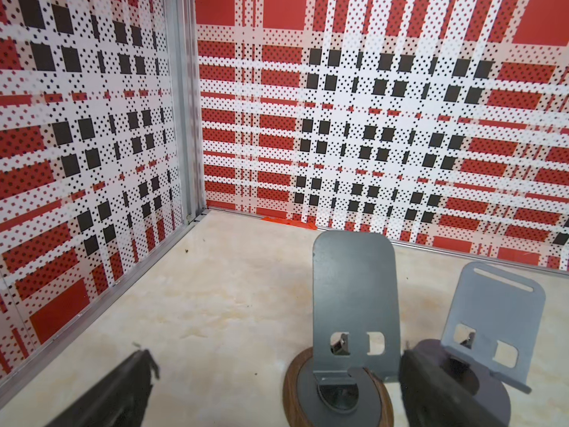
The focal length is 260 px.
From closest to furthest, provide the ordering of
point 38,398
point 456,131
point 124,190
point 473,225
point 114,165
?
point 38,398, point 114,165, point 124,190, point 456,131, point 473,225

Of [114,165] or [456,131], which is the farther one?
[456,131]

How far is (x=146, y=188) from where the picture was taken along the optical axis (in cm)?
43.0

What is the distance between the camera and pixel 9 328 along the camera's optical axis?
256 mm

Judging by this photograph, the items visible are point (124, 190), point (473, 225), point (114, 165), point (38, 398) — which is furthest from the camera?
point (473, 225)

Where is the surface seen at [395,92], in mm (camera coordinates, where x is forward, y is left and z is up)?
(437, -181, 184)

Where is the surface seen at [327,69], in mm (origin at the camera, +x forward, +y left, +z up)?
(437, -70, 222)

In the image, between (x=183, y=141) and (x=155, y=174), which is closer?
(x=155, y=174)

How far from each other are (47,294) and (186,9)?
427mm

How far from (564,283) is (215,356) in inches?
20.82

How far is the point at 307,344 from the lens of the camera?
277 mm

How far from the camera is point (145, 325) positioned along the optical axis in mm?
276

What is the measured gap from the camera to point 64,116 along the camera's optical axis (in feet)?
0.909

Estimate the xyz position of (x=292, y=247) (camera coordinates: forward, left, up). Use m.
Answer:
(0.435, -0.012, -0.053)

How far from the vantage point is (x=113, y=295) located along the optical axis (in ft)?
1.232

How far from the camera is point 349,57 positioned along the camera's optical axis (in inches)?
16.72

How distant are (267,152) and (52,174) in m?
0.331

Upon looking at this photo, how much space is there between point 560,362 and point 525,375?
148 millimetres

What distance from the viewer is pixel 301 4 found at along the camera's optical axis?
40.4 centimetres

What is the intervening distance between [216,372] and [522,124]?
547 mm

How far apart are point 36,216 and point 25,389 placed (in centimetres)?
15.2

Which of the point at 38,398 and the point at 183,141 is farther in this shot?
the point at 183,141

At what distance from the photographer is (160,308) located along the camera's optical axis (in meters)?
0.298
